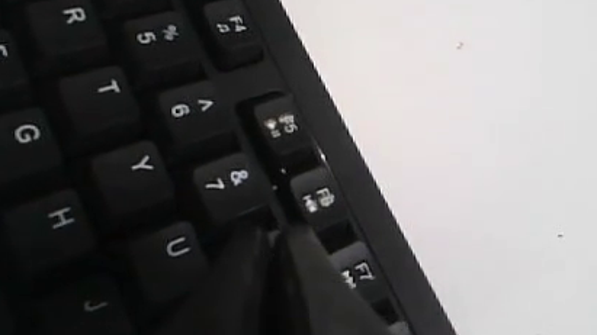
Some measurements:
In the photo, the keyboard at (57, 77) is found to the left of the gripper.
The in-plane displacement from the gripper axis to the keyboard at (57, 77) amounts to 1.8 inches left and 1.1 inches up.
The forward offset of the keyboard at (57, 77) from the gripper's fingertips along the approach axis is 1.8 inches.
